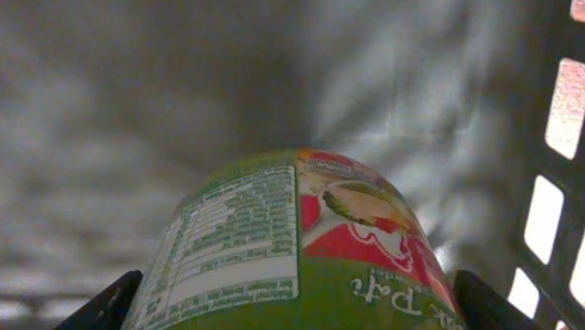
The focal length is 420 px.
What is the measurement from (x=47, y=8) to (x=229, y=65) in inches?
2.30

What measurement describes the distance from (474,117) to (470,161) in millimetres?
16

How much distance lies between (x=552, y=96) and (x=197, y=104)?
11.1 centimetres

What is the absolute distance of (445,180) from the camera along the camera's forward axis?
0.478 ft

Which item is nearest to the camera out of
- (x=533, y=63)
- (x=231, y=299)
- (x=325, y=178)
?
(x=231, y=299)

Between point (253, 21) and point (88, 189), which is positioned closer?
point (253, 21)

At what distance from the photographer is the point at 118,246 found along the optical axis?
168mm

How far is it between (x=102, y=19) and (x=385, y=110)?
0.094m

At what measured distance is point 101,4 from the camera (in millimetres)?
126

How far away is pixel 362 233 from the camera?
0.232ft

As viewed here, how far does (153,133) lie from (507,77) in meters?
0.119

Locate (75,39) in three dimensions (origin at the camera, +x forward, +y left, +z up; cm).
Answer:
(13.1, 6.9, 4.0)

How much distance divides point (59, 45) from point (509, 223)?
16.5 cm

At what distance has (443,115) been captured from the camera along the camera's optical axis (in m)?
0.135

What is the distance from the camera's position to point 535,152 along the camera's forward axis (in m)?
0.129

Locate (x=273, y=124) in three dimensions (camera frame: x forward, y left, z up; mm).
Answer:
(141, 6, 14)

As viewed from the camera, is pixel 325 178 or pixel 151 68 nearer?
pixel 325 178

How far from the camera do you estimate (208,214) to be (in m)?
0.080

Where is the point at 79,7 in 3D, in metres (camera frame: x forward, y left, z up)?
(0.127, 0.066, 0.049)

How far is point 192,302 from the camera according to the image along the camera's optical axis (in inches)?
2.49

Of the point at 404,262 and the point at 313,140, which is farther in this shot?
the point at 313,140

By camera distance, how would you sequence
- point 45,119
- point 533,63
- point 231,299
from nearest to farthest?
1. point 231,299
2. point 533,63
3. point 45,119

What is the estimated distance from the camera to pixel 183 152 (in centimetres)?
14.7
